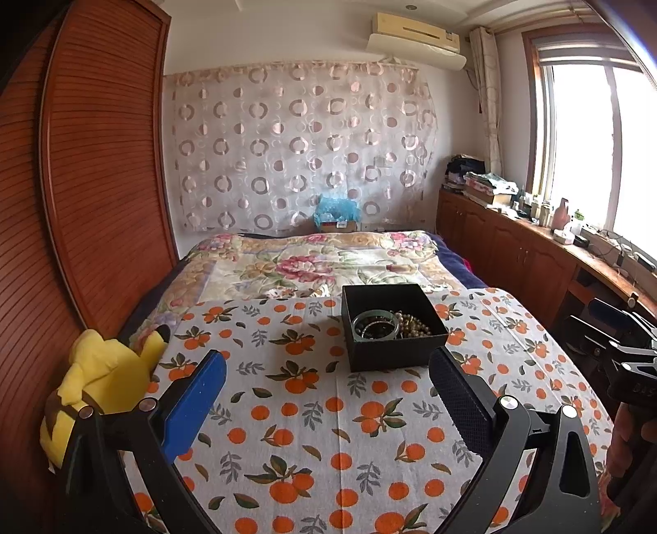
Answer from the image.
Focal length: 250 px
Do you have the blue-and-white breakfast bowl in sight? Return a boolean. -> false
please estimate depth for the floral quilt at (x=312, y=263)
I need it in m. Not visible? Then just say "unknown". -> 1.23 meters
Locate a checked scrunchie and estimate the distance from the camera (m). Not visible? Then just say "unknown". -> unknown
